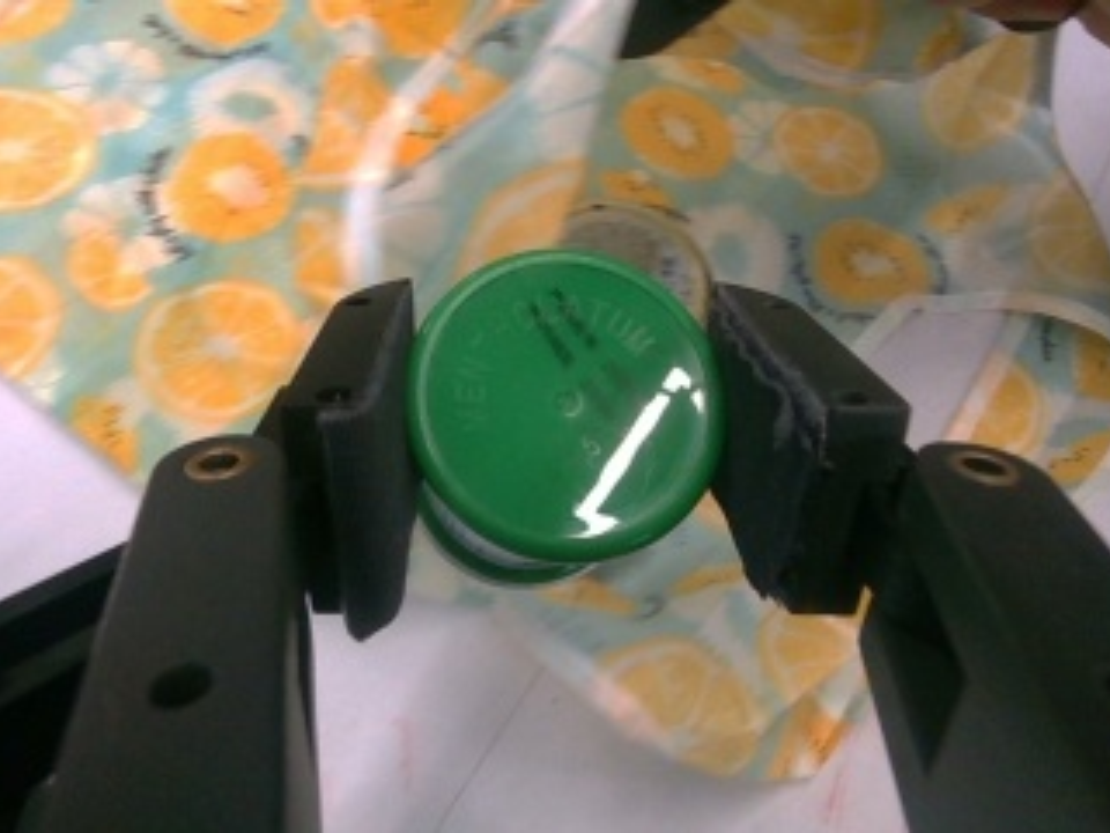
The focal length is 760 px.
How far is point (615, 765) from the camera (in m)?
0.22
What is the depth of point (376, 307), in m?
0.10
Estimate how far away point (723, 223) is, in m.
0.30
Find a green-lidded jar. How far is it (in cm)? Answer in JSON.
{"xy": [563, 383], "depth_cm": 8.6}
